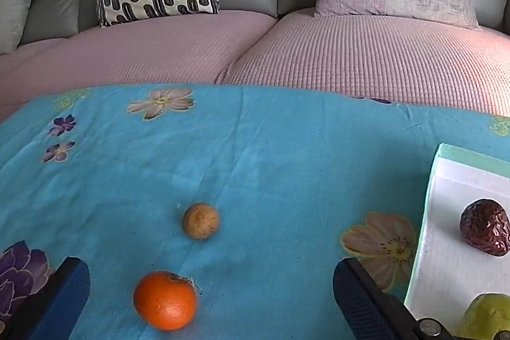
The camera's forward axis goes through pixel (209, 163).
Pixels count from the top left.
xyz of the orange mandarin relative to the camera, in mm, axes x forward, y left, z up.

157, 23, -67

